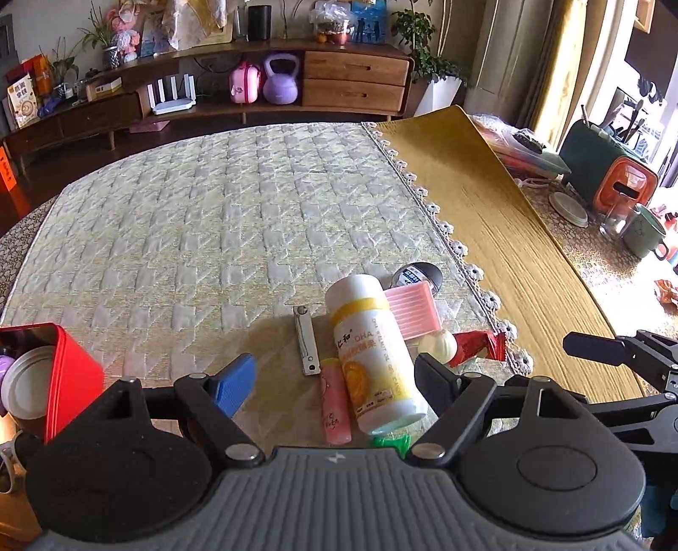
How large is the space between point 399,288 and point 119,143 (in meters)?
1.905

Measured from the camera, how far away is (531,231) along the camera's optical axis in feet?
1.193

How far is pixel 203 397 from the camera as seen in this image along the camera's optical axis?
8.3 cm

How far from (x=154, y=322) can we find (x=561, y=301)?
0.406 meters

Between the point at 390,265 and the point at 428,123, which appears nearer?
the point at 390,265

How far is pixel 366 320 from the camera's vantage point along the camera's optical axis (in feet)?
0.665

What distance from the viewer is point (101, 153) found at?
132.6 centimetres

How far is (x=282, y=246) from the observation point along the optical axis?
0.299 meters

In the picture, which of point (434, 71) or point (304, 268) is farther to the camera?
point (434, 71)

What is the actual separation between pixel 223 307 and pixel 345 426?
0.450 feet

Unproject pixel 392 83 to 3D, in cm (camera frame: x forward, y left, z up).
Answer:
(129.9, -27.5, 96.0)

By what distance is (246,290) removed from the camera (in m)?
0.262

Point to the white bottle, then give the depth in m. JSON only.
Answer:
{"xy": [375, 354], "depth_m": 0.188}

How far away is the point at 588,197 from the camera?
41.4 centimetres

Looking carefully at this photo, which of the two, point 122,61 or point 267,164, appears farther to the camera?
point 122,61

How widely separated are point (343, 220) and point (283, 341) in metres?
0.154

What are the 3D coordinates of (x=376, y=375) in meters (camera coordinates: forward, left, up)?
(0.180, -0.024, -0.054)

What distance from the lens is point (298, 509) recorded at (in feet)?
0.146
